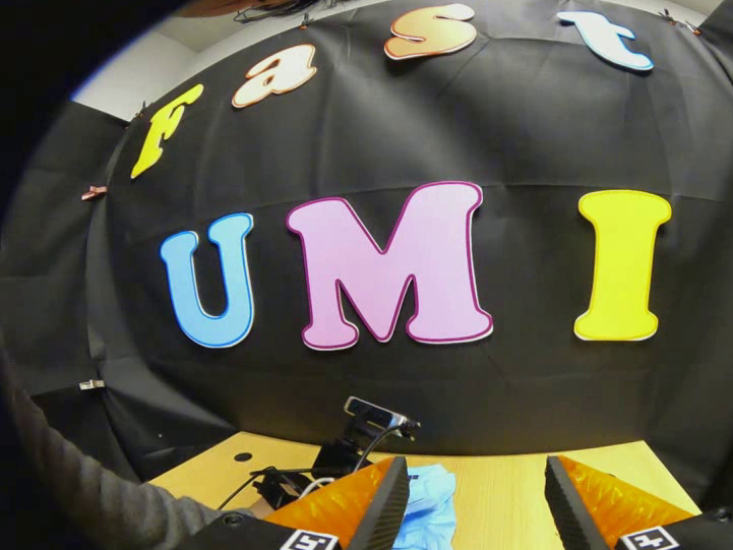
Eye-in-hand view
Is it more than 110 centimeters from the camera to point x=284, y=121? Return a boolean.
false
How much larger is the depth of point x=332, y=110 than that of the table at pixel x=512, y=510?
19.5 centimeters
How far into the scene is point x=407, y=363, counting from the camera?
54.8 centimeters
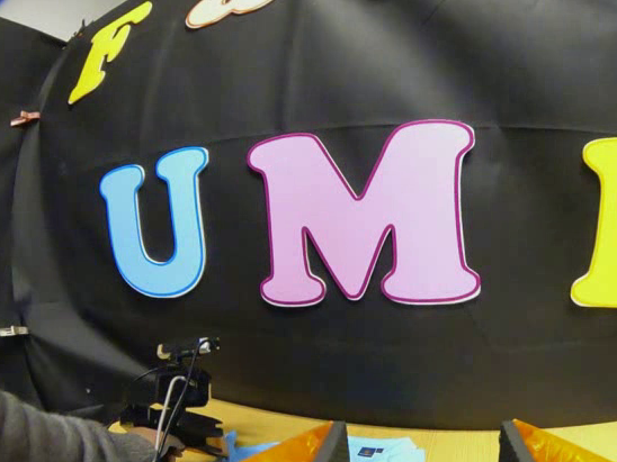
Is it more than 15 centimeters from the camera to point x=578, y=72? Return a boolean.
true
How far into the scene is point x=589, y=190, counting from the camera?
37.3 centimeters
